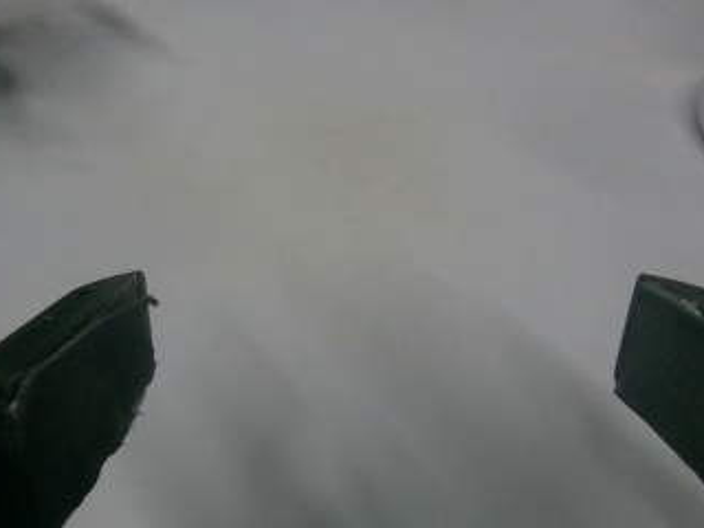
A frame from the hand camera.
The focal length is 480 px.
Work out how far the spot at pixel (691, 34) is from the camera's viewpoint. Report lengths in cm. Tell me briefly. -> I'd estimate 30.2 centimetres.
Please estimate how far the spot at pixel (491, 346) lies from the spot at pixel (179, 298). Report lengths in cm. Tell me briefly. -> I'd say 11.7 centimetres.
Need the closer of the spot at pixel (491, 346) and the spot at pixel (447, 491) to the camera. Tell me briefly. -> That's the spot at pixel (447, 491).
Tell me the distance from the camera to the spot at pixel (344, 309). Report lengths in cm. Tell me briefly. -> Close to 17.7 centimetres.
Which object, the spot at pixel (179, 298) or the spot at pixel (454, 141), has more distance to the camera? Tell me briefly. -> The spot at pixel (454, 141) is further away.
